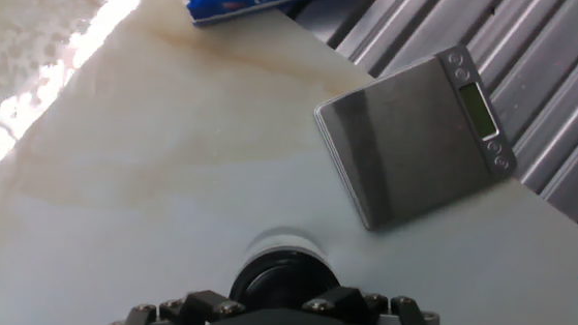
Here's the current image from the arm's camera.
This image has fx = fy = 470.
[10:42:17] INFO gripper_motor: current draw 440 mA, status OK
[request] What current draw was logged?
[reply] 440 mA
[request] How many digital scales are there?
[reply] Just one.
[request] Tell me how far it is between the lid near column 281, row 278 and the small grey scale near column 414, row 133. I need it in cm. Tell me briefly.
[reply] Estimated: 16.5 cm.
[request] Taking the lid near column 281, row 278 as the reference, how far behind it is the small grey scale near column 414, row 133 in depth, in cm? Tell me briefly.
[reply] I'd say 10.3 cm.
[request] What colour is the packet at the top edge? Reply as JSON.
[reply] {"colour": "blue"}
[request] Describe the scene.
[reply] A flat digital scale with a small display rests on a pale, stained surface, with ridged grey metal behind it. Part of a blue packet shows at the top edge, and a round black object is at the bottom between dark gripper parts. Bright light glints at the left.
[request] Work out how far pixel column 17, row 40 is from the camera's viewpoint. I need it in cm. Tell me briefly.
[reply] It's roughly 36.0 cm from the lens.
